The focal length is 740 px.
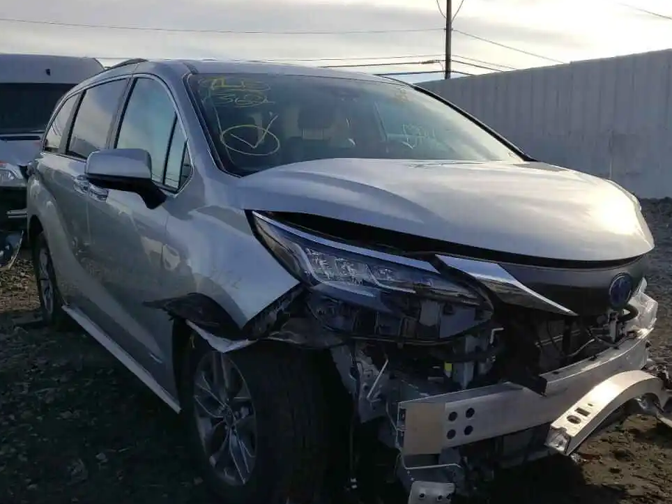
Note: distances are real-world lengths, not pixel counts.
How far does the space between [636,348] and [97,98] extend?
341 cm

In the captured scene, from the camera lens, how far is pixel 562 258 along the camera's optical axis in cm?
237

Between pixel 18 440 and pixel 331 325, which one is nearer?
pixel 331 325

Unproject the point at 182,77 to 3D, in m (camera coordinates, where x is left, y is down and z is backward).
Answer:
(0.71, -0.82, -3.48)

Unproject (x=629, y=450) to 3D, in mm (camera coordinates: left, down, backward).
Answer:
(-1374, 931, -3398)

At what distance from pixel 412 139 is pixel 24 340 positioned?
3460 millimetres

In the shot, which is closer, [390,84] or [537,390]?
[537,390]

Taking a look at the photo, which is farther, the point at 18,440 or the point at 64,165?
the point at 64,165

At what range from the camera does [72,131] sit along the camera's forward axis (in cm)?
491

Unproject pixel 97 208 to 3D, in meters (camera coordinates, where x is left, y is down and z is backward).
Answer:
(1.26, -0.23, -3.92)

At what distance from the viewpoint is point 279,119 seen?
334cm

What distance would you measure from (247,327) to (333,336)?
30 cm

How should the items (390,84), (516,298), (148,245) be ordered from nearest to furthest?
(516,298), (148,245), (390,84)

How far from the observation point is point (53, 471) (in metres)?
3.34

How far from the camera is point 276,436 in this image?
2.50 meters

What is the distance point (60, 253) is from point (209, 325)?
261cm

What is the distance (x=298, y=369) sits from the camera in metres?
2.53

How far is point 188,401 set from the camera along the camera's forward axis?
3.04m

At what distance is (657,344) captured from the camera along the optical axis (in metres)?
5.02

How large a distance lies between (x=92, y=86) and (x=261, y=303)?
2900mm

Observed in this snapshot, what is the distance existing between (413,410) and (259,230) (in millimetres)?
849

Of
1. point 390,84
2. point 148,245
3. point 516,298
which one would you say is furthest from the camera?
point 390,84

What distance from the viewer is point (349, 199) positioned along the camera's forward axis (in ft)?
8.27
